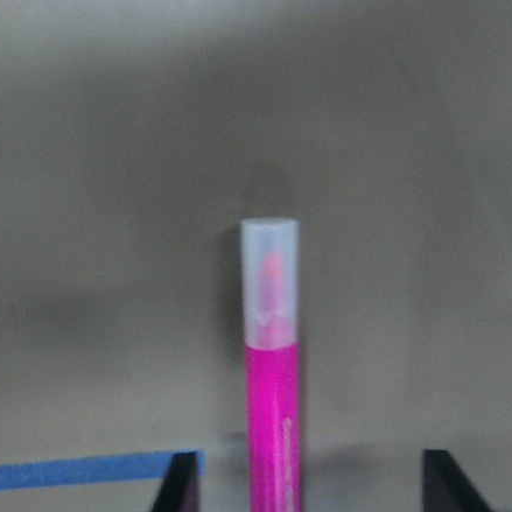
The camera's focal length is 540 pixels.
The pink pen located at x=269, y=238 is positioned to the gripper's left.
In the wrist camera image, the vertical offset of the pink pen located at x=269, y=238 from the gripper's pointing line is 7.0 centimeters up.
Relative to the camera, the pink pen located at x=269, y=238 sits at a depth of 15.1 centimeters.
